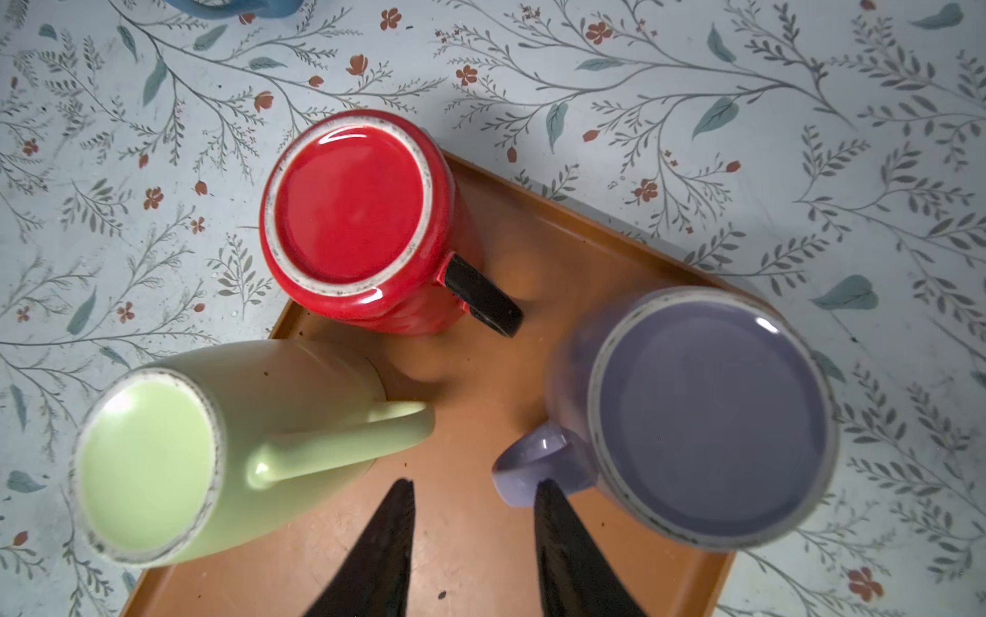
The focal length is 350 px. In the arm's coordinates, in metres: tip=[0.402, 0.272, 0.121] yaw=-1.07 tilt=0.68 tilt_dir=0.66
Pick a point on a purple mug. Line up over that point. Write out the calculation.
Purple mug: pixel (709, 422)
Where the gripper would land: (495, 434)
Error right in the picture ≈ 0.073 m
Error up in the picture ≈ 0.017 m
Picture right, in the arm's axes = (cos(yaw), sin(yaw)) = (cos(-1.07), sin(-1.07)) = (0.480, -0.877)
Picture up, in the arm's axes = (-sin(yaw), cos(yaw)) = (0.877, 0.480)
Move = error right × picture right + error up × picture up = 0.073 × (0.480, -0.877) + 0.017 × (0.877, 0.480) = (0.050, -0.056) m
New position = tip + move = (0.402, 0.272) + (0.050, -0.056) = (0.452, 0.216) m
Length of the move = √(0.050² + (-0.056)²) = 0.075 m
Lined up to begin with (within 0.02 m)? 0.075 ≥ 0.02, so no
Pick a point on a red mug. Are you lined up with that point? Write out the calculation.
Red mug: pixel (352, 214)
Where the gripper would land: (495, 434)
Error right in the picture ≈ -0.050 m
Error up in the picture ≈ 0.090 m
Picture right, in the arm's axes = (cos(yaw), sin(yaw)) = (cos(-1.07), sin(-1.07)) = (0.480, -0.877)
Picture up, in the arm's axes = (-sin(yaw), cos(yaw)) = (0.877, 0.480)
Move = error right × picture right + error up × picture up = -0.050 × (0.480, -0.877) + 0.090 × (0.877, 0.480) = (0.055, 0.087) m
New position = tip + move = (0.402, 0.272) + (0.055, 0.087) = (0.457, 0.359) m
Length of the move = √(0.055² + 0.087²) = 0.103 m
Lined up (within 0.02 m)? 0.103 ≥ 0.02, so no
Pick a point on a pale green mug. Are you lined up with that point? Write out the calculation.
Pale green mug: pixel (149, 464)
Where the gripper would land: (495, 434)
Error right in the picture ≈ -0.106 m
Error up in the picture ≈ 0.006 m (measured parallel to the ground, though from here the point appears below the landing spot)
Picture right, in the arm's axes = (cos(yaw), sin(yaw)) = (cos(-1.07), sin(-1.07)) = (0.480, -0.877)
Picture up, in the arm's axes = (-sin(yaw), cos(yaw)) = (0.877, 0.480)
Move = error right × picture right + error up × picture up = -0.106 × (0.480, -0.877) + 0.006 × (0.877, 0.480) = (-0.046, 0.096) m
New position = tip + move = (0.402, 0.272) + (-0.046, 0.096) = (0.356, 0.368) m
Length of the move = √((-0.046)² + 0.096²) = 0.106 m
Lined up (within 0.02 m)? 0.106 ≥ 0.02, so no
